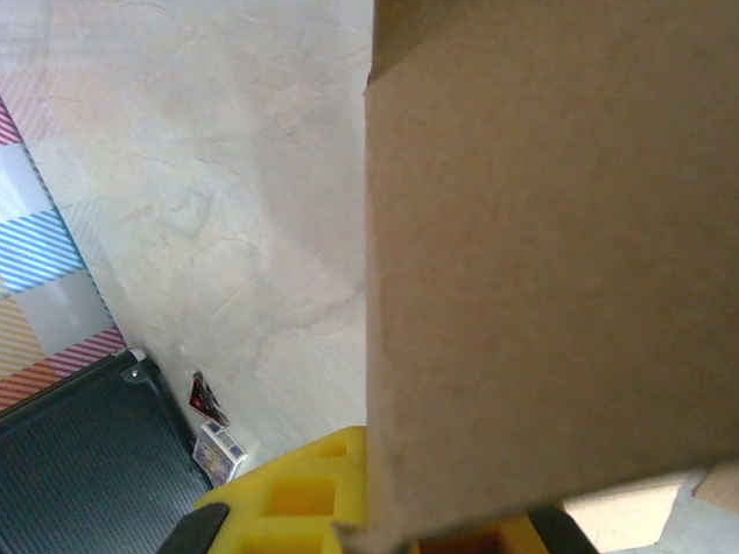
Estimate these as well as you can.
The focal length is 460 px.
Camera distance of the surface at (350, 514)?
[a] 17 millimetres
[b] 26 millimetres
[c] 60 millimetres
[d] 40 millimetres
[c] 60 millimetres

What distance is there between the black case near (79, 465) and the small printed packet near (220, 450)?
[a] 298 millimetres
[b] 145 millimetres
[b] 145 millimetres

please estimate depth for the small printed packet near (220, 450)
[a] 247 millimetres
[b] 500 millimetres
[b] 500 millimetres

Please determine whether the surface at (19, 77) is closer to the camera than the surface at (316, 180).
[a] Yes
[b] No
[b] No

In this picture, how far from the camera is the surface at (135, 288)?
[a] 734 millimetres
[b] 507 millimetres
[b] 507 millimetres

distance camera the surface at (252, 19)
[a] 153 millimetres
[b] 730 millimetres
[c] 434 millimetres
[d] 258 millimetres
[d] 258 millimetres

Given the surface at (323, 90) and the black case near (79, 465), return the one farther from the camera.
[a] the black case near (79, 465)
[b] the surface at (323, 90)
[a] the black case near (79, 465)

